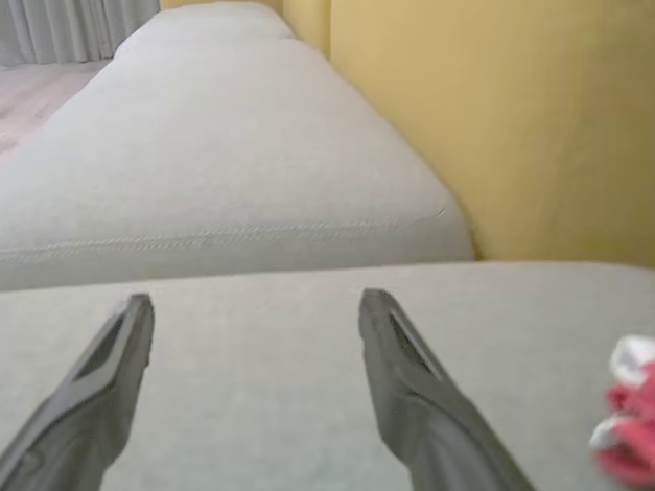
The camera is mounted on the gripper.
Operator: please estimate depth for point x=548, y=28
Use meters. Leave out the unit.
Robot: 0.465
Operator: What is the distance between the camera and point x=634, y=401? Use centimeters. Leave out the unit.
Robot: 19.8
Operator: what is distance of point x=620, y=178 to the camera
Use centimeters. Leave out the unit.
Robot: 47.5
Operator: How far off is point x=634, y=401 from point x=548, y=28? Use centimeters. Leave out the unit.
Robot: 36.4
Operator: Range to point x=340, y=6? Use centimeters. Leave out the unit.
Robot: 128.3
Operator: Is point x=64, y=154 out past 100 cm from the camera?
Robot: no
